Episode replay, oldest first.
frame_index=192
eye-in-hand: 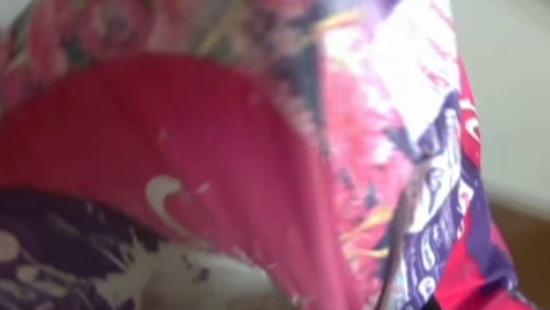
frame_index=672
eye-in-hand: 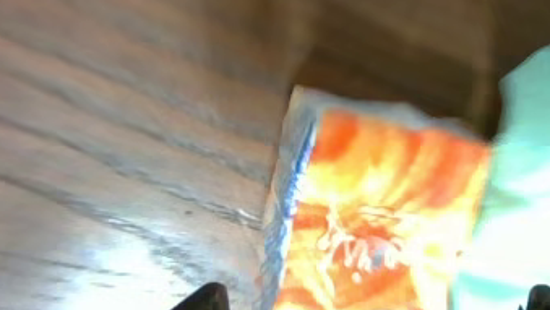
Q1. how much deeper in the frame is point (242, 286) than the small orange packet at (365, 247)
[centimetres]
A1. Around 3.6 cm.

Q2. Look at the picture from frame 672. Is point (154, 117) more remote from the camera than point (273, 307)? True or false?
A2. True.

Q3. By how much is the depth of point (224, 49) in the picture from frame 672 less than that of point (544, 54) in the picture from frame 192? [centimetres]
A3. 50.9 cm.

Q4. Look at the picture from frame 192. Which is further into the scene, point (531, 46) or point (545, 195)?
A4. Point (545, 195).

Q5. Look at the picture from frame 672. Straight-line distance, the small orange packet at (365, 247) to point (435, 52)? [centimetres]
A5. Around 5.9 cm.

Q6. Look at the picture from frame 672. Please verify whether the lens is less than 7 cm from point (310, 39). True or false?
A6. False.

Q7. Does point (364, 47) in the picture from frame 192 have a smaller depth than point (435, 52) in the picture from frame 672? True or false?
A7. True.

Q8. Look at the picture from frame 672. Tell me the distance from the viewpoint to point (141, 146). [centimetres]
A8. Around 14.7 cm.

